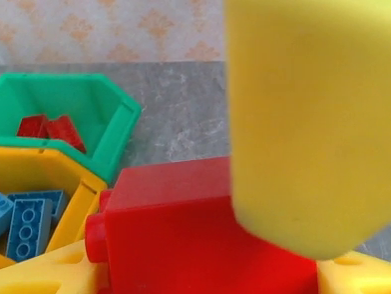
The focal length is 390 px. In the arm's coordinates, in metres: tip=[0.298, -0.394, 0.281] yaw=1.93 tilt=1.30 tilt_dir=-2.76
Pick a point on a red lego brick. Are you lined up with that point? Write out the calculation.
Red lego brick: pixel (207, 262)
Going straight down, the gripper lands at: (206, 258)
Offset right in the picture ≈ 0.002 m
Offset up in the picture ≈ -0.010 m
Picture right, in the arm's axes = (cos(yaw), sin(yaw)) = (cos(1.93), sin(1.93)) = (-0.352, 0.936)
Picture up, in the arm's axes = (-sin(yaw), cos(yaw)) = (-0.936, -0.352)
Move = offset right × picture right + offset up × picture up = 0.002 × (-0.352, 0.936) + (-0.010) × (-0.936, -0.352) = (0.009, 0.005) m
New position = tip + move = (0.298, -0.394) + (0.009, 0.005) = (0.307, -0.389) m
Distance to move = √(0.009² + 0.005²) = 0.010 m
Lined up (within 0.02 m)? 0.010 < 0.02, so yes
